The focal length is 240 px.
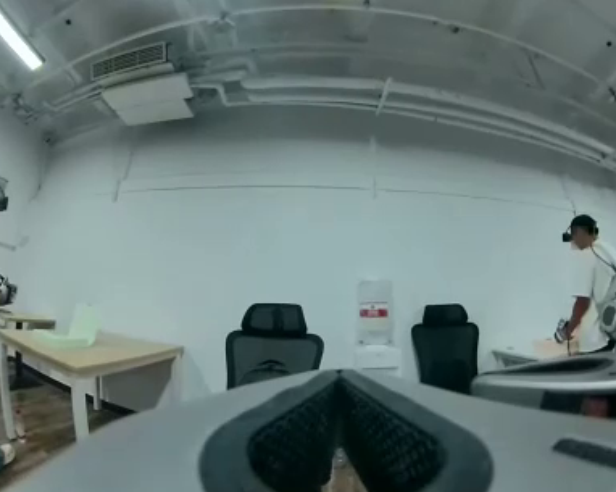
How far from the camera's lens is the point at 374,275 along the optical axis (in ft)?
5.833

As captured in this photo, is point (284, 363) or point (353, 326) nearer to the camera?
point (284, 363)

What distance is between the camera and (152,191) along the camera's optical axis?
82.62 inches

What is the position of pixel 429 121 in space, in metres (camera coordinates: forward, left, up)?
(2.142, -1.207, 1.281)

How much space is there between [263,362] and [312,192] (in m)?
1.346

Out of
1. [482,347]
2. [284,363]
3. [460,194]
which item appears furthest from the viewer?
[460,194]

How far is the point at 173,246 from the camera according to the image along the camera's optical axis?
6.364ft

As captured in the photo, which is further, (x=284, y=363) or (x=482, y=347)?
(x=482, y=347)

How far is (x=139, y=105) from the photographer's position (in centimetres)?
187.1

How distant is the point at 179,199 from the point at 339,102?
157.3 centimetres

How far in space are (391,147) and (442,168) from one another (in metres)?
0.518

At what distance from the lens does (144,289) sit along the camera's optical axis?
1.859 metres

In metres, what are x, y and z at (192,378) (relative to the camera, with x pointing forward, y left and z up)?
(1.669, 0.906, -1.003)

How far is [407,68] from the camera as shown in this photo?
1920mm

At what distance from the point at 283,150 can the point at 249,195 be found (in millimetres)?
515

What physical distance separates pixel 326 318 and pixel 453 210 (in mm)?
1415

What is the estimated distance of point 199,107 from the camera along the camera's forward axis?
7.027 ft

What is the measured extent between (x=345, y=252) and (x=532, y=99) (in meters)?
2.676

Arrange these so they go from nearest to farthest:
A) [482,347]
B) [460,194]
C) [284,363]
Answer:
[284,363]
[482,347]
[460,194]

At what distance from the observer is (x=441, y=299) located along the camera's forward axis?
169.6cm

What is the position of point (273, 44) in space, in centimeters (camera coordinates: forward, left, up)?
(170.1, 32.2, 166.2)

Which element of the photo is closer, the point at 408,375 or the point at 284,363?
the point at 284,363

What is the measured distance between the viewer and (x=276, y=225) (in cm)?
192.9
